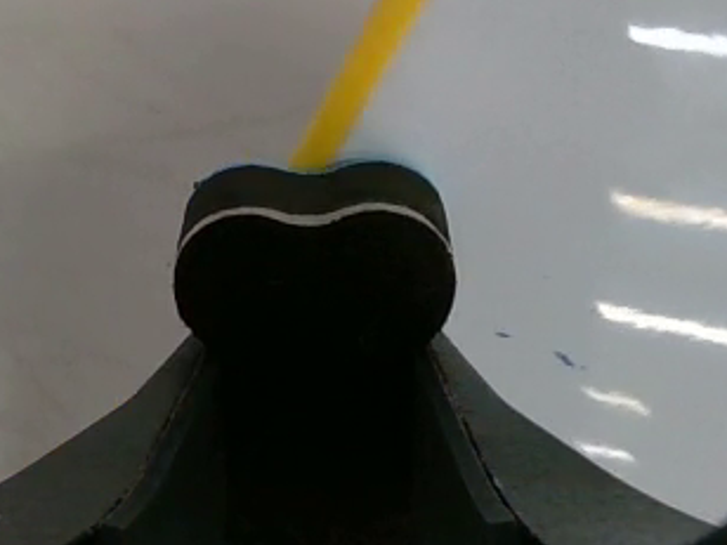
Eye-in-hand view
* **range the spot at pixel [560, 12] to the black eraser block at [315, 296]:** 5.5 cm
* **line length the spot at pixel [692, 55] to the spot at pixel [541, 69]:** 2.3 cm
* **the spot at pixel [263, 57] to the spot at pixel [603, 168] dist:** 12.7 cm
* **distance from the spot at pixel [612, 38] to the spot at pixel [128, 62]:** 14.1 cm
